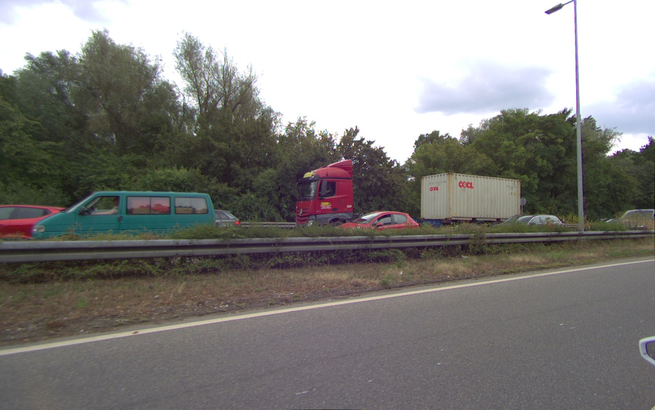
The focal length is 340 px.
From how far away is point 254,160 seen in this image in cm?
3187

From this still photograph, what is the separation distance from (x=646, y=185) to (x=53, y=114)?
7291 centimetres

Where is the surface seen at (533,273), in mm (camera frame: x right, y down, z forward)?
(4676, 1456, 7735)

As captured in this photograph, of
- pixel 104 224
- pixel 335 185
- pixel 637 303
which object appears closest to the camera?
pixel 637 303

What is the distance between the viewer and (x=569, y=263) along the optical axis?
906 cm

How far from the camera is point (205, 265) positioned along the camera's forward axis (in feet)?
21.0

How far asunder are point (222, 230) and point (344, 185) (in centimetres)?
1012

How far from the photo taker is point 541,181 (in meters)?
40.1

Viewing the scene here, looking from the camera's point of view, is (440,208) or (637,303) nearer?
(637,303)

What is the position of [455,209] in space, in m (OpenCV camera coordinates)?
(7.19, 0.13, 19.29)

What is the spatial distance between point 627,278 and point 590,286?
1540 mm

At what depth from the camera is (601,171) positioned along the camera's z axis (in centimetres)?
4508

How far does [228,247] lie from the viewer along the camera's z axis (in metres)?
6.65

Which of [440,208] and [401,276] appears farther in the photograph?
[440,208]

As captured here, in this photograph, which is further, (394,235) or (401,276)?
(394,235)

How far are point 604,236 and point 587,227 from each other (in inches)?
31.1

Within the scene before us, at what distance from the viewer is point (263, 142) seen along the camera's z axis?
102ft

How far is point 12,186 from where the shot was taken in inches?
931

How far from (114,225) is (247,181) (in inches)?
698

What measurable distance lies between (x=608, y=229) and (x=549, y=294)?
11.5m

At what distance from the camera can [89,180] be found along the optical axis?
28974 mm

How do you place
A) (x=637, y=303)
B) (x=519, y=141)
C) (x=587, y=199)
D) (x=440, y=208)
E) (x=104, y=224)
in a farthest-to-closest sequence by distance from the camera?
(x=587, y=199) → (x=519, y=141) → (x=440, y=208) → (x=104, y=224) → (x=637, y=303)

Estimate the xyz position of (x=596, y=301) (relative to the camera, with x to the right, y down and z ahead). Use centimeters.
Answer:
(441, 149, 555)
